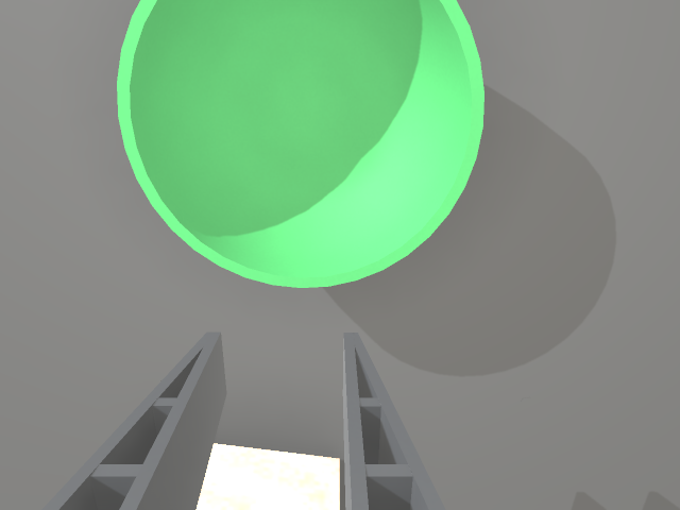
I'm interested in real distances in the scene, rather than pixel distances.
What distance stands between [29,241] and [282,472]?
0.386 feet

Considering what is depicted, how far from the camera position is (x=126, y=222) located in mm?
160

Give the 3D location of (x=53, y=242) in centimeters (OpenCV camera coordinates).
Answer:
(-9.4, -0.4, 16.3)

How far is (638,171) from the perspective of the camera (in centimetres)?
15.5

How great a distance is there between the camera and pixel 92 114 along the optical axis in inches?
5.85

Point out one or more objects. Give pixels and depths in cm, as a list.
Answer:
- bowl [301,129]: 14.6 cm

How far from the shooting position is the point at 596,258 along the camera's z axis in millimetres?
165

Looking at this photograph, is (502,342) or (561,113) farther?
(502,342)

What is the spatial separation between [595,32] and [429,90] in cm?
5.2

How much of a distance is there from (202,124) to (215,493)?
0.397ft

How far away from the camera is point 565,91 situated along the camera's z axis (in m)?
0.147

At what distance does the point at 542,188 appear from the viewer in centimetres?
15.7

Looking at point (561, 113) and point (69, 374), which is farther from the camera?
point (69, 374)

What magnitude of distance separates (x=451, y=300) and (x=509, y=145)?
54mm

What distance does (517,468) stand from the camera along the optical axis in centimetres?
19.7

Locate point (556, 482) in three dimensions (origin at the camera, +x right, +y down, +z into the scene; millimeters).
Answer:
(86, 91, 199)

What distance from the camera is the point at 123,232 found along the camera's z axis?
16.2cm
